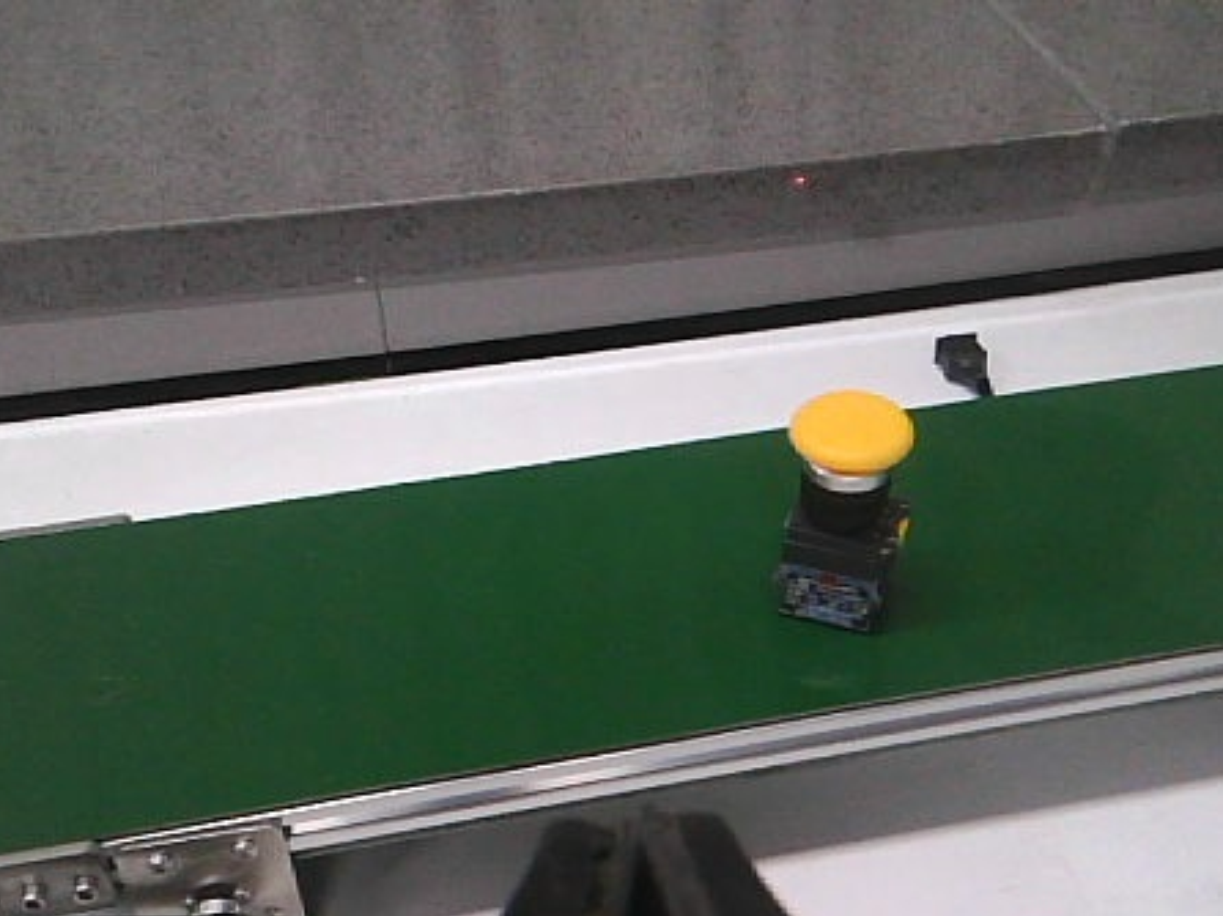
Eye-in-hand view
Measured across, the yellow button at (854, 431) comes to 4 centimeters.
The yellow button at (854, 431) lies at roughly 42 centimeters from the camera.
